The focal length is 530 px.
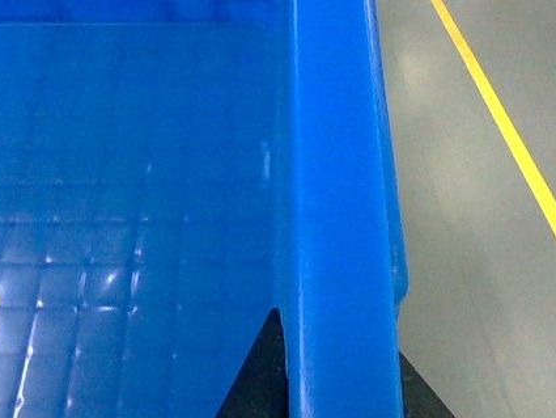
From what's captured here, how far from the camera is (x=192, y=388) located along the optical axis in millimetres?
225

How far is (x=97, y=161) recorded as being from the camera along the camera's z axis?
0.895ft

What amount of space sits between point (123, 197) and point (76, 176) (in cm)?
2.9

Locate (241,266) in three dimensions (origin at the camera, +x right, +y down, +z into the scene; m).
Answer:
(-0.017, 0.027, 0.249)

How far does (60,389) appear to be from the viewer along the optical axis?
22.6 cm

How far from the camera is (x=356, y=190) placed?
0.083 meters

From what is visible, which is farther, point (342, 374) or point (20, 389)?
point (20, 389)

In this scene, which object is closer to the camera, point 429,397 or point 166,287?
point 429,397

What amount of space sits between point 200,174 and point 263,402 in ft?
0.678

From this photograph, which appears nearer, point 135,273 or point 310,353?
point 310,353

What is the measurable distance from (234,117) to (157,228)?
0.239 ft

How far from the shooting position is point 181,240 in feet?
0.836

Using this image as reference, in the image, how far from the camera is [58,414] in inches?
8.72

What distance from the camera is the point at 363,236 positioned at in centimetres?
8.1

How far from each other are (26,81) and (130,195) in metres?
0.096

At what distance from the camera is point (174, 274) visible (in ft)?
0.812

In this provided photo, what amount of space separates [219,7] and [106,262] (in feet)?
0.502

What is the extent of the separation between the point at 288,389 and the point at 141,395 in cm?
17.1

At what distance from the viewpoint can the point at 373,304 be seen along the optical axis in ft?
0.253

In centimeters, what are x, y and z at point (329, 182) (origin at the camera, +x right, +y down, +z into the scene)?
(0.8, -0.4, 8.4)

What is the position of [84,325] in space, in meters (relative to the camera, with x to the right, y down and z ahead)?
(-0.088, 0.053, 0.238)
